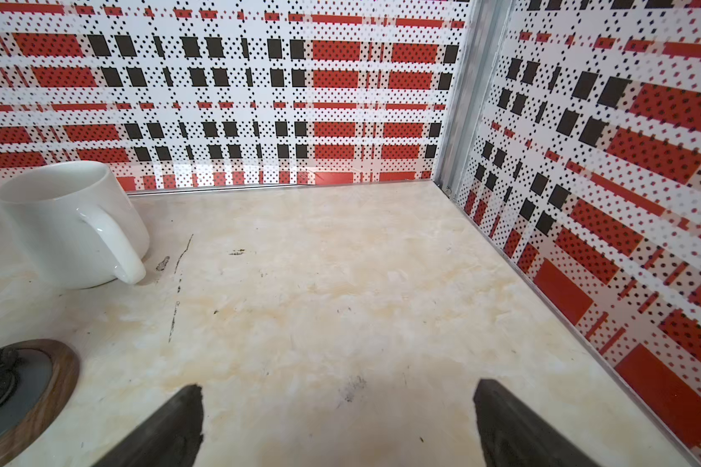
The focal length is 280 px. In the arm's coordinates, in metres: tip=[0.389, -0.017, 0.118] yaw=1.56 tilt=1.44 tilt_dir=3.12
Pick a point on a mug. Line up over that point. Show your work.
Mug: at (78, 229)
Spot straight below the gripper: below the image
Offset right in the image ≈ -0.215 m
Offset up in the image ≈ 0.156 m
Image right, in the arm's axes = (cos(yaw), sin(yaw)) = (cos(1.56), sin(1.56)) = (0.011, 1.000)
Image up, in the arm's axes = (-sin(yaw), cos(yaw)) = (-1.000, 0.011)
Move = offset right * image right + offset up * image up = -0.215 * (0.011, 1.000) + 0.156 * (-1.000, 0.011) = (-0.158, -0.213) m
Target = tip + move = (0.389, -0.017) + (-0.158, -0.213) = (0.231, -0.230) m
Length of the move = sqrt((-0.158)^2 + (-0.213)^2) = 0.265 m
Lined up before moving (within 0.02 m)? 0.265 >= 0.02, so no
